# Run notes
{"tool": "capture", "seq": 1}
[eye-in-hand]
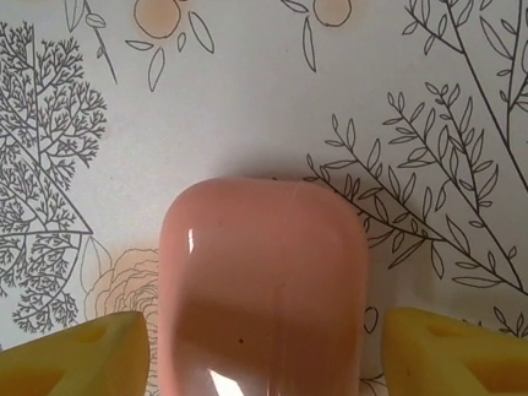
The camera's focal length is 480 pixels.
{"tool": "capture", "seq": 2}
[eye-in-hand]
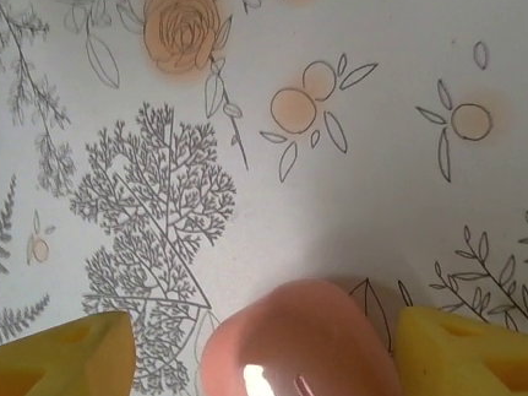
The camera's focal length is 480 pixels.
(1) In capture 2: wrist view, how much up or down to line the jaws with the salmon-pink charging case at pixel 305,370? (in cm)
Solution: down by 1.1 centimetres
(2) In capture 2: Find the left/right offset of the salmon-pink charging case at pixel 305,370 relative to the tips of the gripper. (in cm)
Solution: right by 0.8 centimetres
